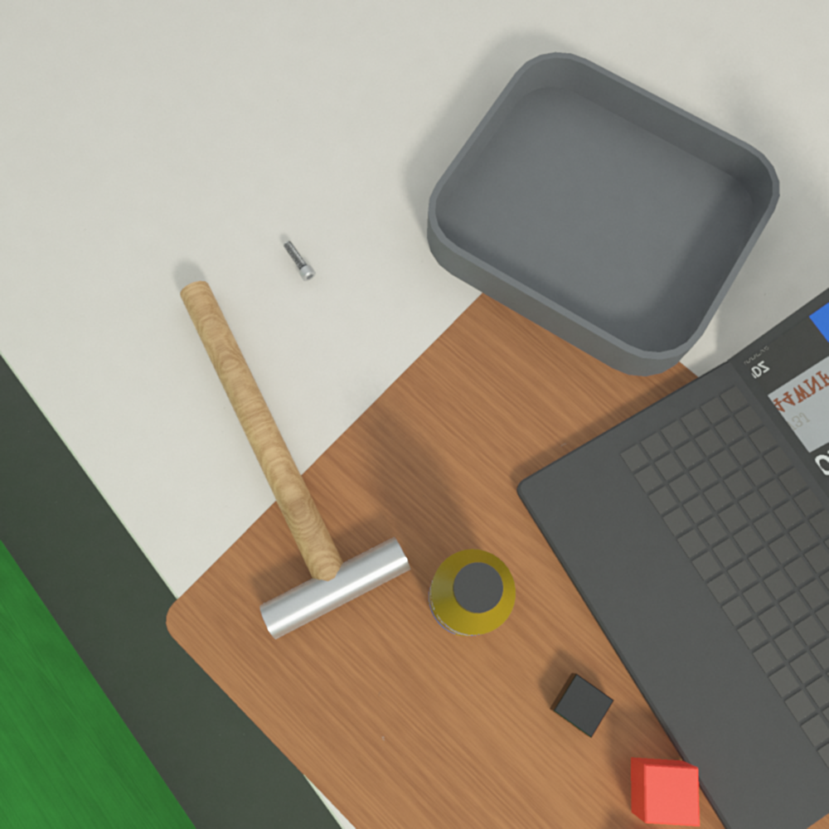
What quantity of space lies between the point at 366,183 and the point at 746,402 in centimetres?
36.4

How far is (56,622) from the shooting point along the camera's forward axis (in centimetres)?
126.7

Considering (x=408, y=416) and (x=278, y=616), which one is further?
(x=408, y=416)

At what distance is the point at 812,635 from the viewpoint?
59.4cm

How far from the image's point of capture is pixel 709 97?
0.734 meters

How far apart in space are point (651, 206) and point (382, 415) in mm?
295

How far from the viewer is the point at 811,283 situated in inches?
26.95

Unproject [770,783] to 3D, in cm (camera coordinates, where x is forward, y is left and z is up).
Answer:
(56.8, -24.8, -25.7)

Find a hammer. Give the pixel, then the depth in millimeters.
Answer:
(287,486), 609 millimeters

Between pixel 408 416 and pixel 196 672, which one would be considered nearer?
pixel 408 416

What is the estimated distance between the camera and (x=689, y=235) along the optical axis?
69.3 centimetres

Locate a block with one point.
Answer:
[581, 705]

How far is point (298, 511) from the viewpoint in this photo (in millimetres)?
604

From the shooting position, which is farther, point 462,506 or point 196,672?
point 196,672

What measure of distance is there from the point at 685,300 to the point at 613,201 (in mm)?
107

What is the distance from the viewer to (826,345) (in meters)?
0.593

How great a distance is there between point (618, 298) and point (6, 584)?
986mm

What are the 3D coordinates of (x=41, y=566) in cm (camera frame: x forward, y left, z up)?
(128.9, 59.1, -24.1)

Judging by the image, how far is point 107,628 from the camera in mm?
1264
